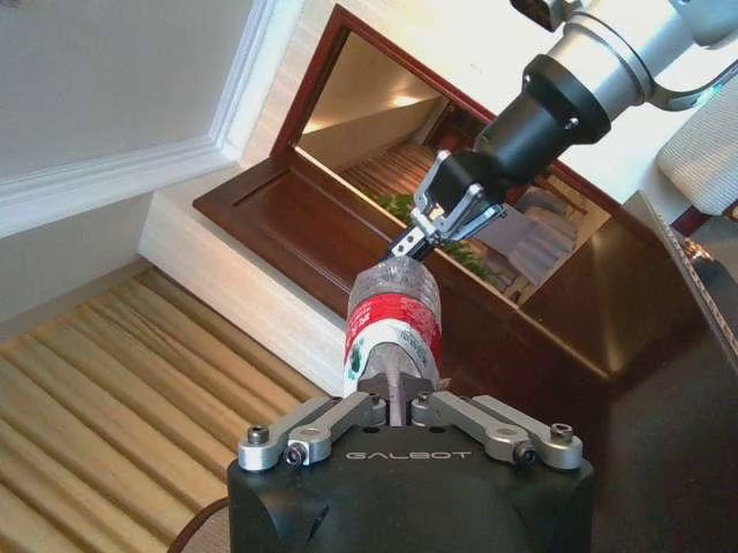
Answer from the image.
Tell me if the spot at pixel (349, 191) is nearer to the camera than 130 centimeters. No
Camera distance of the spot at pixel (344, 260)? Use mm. 2374
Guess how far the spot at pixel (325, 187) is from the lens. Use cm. 269.4
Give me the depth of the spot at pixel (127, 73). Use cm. 200.0
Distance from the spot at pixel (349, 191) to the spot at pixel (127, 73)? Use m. 1.223
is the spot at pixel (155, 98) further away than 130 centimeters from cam Yes
